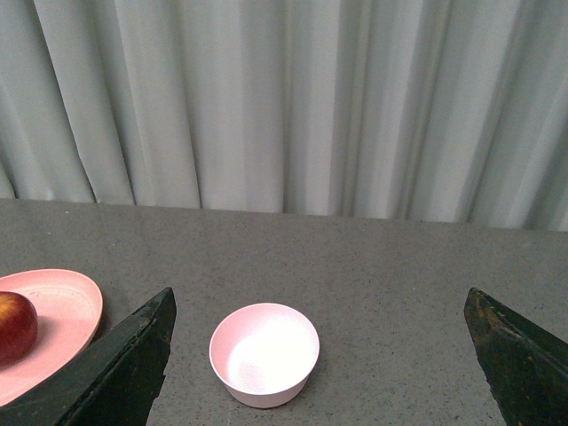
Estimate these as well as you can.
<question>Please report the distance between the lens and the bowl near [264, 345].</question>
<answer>43.2 centimetres</answer>
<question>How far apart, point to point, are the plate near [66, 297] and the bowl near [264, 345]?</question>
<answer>29.4 centimetres</answer>
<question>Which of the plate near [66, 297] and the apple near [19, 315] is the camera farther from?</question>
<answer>The plate</answer>
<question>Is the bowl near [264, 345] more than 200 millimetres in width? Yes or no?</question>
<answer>No</answer>
